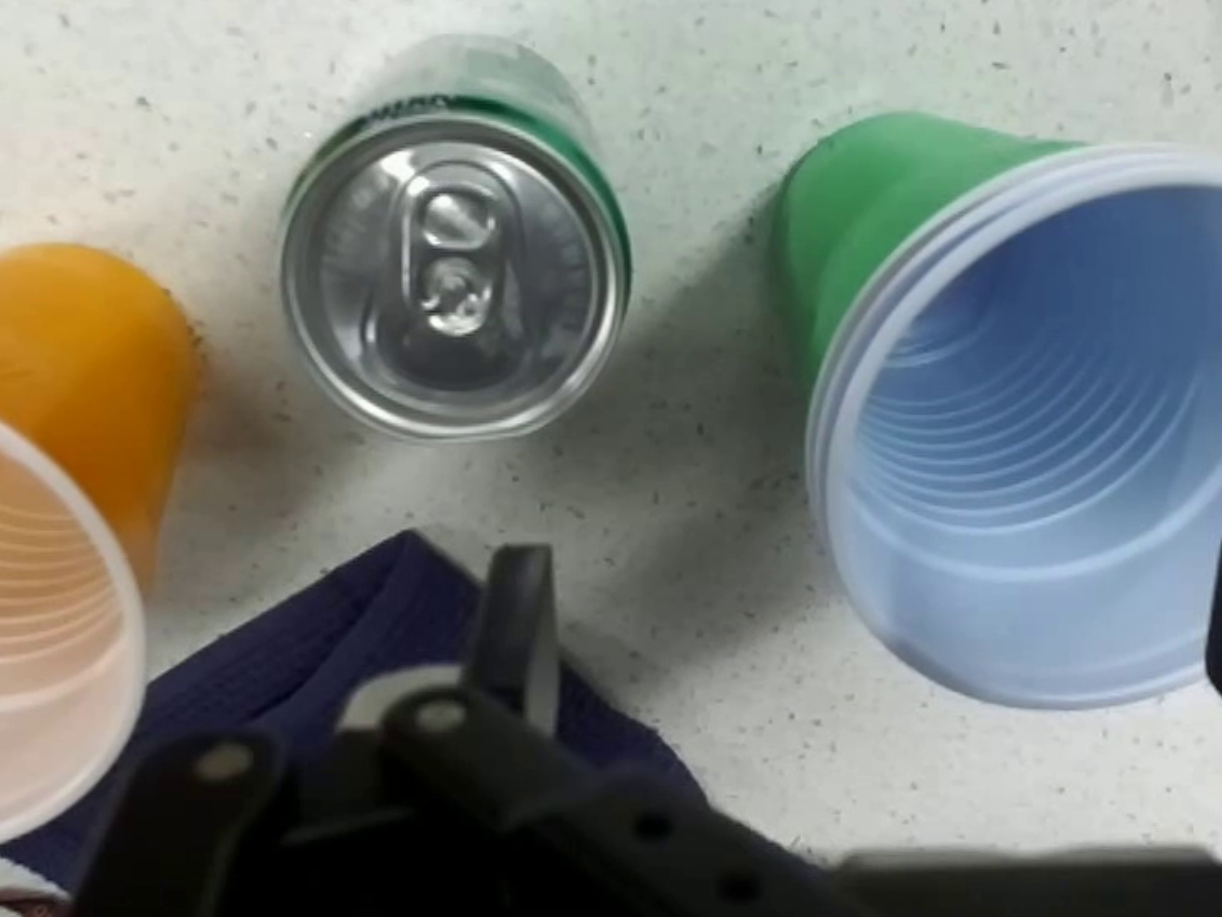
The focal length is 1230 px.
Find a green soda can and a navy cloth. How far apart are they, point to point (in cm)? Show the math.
Green soda can: at (452, 264), depth ≈ 19.1 cm
Navy cloth: at (378, 620), depth ≈ 31.9 cm
Offset across the image ≈ 8.2 cm
Depth offset = 31.9 − 19.1 = 12.8 cm
Total distance = √(offset across the image² + depth offset²) = √(8.2² + 12.8²) = 15.2 cm
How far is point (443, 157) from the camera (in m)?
0.186
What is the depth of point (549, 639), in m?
0.144
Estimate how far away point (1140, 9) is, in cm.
28.4
